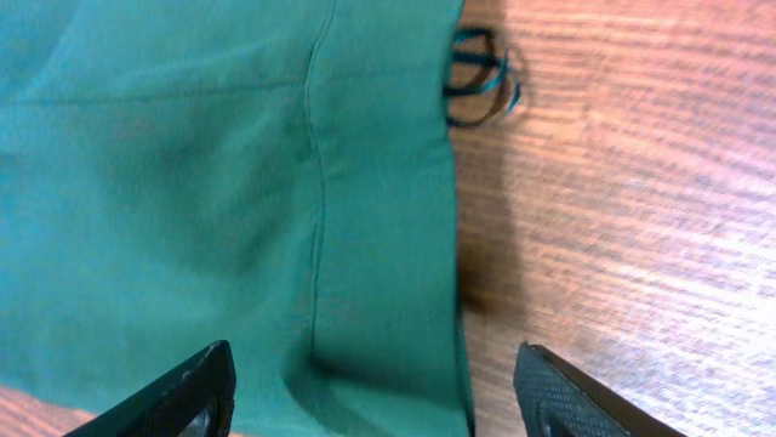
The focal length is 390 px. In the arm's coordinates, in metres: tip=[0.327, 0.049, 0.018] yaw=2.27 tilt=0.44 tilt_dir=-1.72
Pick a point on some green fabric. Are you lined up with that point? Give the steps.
Green fabric: pixel (227, 183)
Going straight down, the gripper lands at: (410, 322)
Error right in the image: about -0.069 m
Error up in the image: about 0.041 m
Image right, in the arm's axes = (cos(yaw), sin(yaw)) = (cos(2.27), sin(2.27)) = (-0.644, 0.765)
Image up, in the arm's axes = (-sin(yaw), cos(yaw)) = (-0.765, -0.644)
Move = error right * image right + error up * image up = -0.069 * (-0.644, 0.765) + 0.041 * (-0.765, -0.644) = (0.013, -0.079) m
Target = tip + move = (0.327, 0.049) + (0.013, -0.079) = (0.340, -0.030) m
Length of the move = sqrt(0.013^2 + (-0.079)^2) = 0.080 m
Lined up (within 0.02 m)? 0.080 >= 0.02, so no
